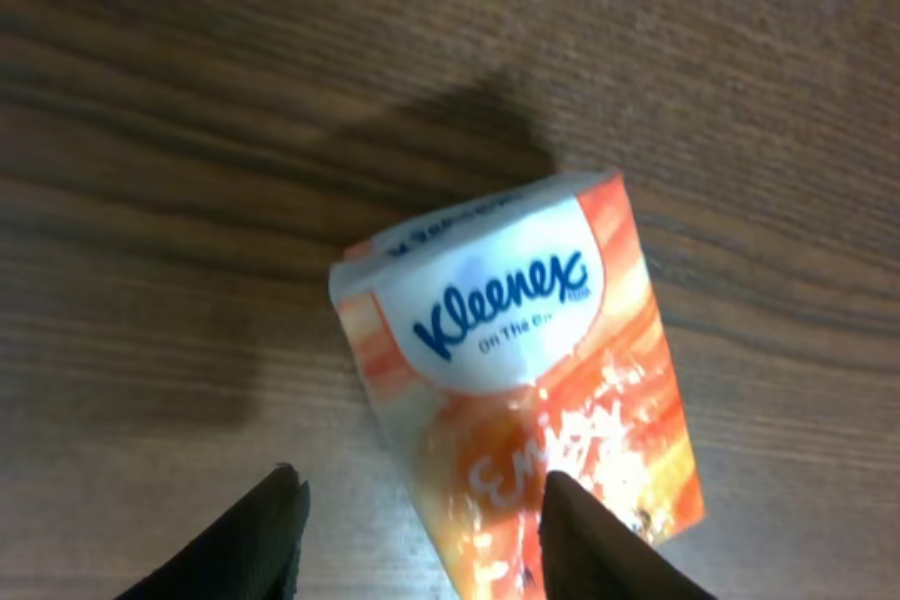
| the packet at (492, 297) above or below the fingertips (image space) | Above |
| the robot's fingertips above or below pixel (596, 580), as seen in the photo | Above |
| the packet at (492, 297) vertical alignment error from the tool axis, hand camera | Up 0.04 m |
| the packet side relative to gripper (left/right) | Right |
